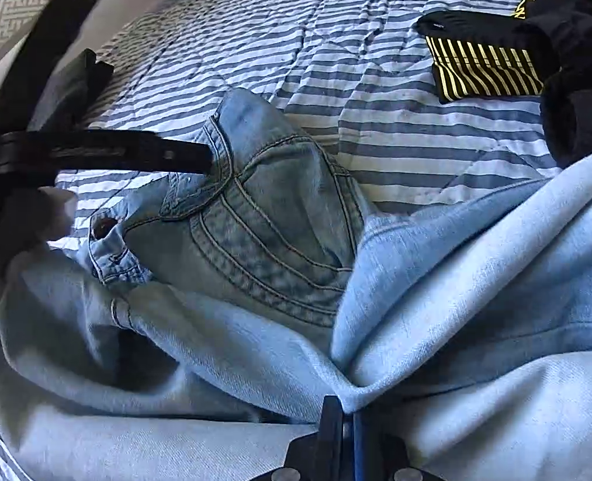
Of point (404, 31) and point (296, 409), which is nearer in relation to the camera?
point (296, 409)

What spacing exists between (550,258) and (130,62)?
66.0 cm

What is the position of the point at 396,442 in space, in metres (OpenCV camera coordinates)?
(0.027, 0.056, 0.086)

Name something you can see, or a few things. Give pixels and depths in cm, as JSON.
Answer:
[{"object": "folded dark garment", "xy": [80, 75], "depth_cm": 43.6}, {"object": "jeans", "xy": [580, 270], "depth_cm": 9.6}]

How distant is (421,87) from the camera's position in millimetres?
231

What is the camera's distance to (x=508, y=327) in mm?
111

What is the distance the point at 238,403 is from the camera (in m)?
0.139

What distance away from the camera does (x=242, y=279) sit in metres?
0.181

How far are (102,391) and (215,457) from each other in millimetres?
74

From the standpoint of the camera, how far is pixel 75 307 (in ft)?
0.519

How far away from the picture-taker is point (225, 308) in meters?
0.152

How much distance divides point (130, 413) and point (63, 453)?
4.3 centimetres

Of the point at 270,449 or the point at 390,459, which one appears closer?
the point at 390,459

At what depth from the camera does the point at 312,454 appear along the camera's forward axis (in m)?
0.082

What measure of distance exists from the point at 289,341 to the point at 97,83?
56.2 cm

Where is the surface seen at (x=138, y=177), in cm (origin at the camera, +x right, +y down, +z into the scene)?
(-14.4, -6.2, 30.5)

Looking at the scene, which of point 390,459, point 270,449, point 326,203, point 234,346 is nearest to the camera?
point 390,459

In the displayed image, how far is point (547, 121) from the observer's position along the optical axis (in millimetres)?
158
